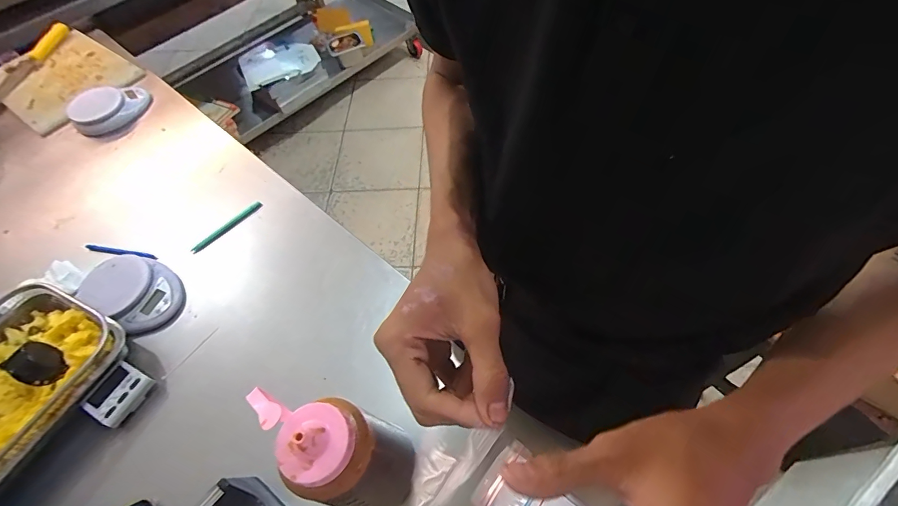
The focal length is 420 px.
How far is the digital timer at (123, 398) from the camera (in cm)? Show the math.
Edge pixels: (141, 371), (96, 420)
True size ≈ 9.0 cm
Size in pixels = √((141 − 96)² + (420 − 371)²) = 67 px
Distance = focal length × true size ÷ size in pixels = 420 × 9.0 ÷ 67 = 56.4 cm
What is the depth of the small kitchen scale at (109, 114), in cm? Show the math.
Edge pixels: (69, 120), (150, 93)
True size ≈ 18.0 cm
Size in pixels = √((150 − 69)² + (120 − 93)²) = 85 px
Distance = focal length × true size ÷ size in pixels = 420 × 18.0 ÷ 85 = 88.9 cm
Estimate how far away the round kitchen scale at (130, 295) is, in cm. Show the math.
Edge pixels: (97, 264), (173, 321)
True size ≈ 14.6 cm
Size in pixels = √((173 − 97)² + (321 − 264)²) = 95 px
Distance = focal length × true size ÷ size in pixels = 420 × 14.6 ÷ 95 = 64.5 cm
